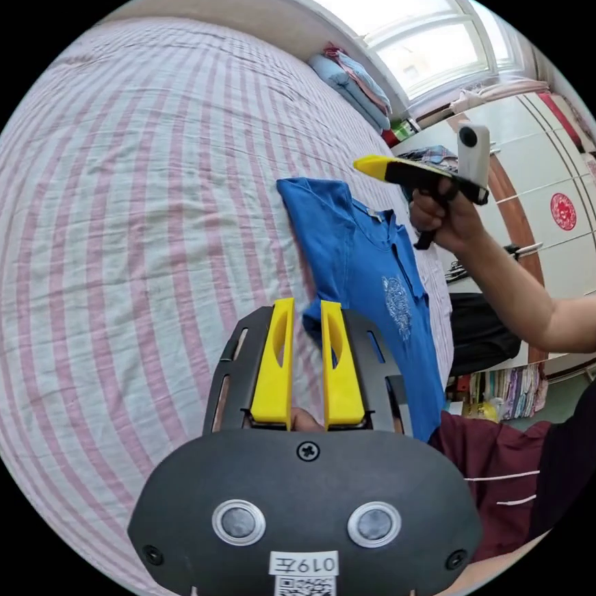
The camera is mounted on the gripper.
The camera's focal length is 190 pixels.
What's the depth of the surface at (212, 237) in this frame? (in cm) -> Approx. 33.4 cm.
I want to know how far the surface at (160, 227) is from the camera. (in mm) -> Approx. 268 mm.
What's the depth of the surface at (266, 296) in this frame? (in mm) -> Approx. 383 mm.
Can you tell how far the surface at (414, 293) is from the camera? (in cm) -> Approx. 93.9 cm.
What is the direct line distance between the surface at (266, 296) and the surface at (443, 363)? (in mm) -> Approx. 1562 mm.
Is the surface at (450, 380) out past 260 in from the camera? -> No.
